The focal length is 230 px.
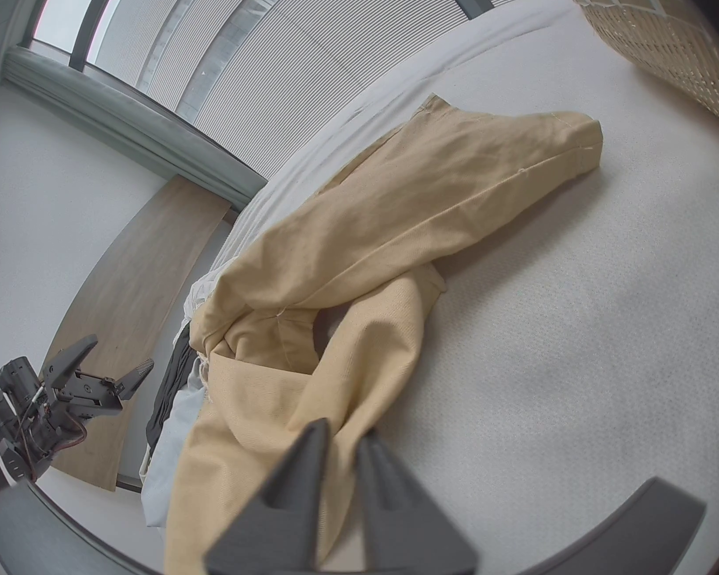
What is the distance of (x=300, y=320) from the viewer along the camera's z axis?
0.134 meters

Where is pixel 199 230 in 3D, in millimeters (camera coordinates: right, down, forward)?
(-825, -310, 1012)

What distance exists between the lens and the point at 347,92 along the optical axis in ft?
2.892

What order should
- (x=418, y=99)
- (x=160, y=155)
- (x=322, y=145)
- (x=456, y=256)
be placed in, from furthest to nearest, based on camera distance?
(x=160, y=155) → (x=322, y=145) → (x=418, y=99) → (x=456, y=256)

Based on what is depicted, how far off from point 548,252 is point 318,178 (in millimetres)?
382

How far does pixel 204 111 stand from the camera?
877 mm

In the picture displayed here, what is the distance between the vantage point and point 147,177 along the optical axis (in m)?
0.931

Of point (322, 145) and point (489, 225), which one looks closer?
point (489, 225)

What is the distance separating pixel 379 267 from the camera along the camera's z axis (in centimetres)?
9.3

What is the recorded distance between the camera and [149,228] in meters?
0.809

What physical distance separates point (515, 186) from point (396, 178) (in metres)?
0.049

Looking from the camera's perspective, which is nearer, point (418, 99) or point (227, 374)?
point (227, 374)

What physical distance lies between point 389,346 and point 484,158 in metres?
0.089

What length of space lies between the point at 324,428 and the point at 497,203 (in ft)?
0.353

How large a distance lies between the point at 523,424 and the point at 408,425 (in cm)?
5.0

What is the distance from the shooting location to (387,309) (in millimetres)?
85

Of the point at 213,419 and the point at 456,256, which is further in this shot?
the point at 456,256

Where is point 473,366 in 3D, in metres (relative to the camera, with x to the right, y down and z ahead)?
(0.049, 0.033, 0.089)

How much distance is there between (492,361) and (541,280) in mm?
41

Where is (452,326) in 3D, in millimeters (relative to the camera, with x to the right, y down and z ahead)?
(45, 18, 105)

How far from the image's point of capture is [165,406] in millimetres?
318

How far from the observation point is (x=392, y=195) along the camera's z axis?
9.1cm

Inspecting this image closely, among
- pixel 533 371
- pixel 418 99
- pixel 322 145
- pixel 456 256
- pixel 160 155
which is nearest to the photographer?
pixel 533 371
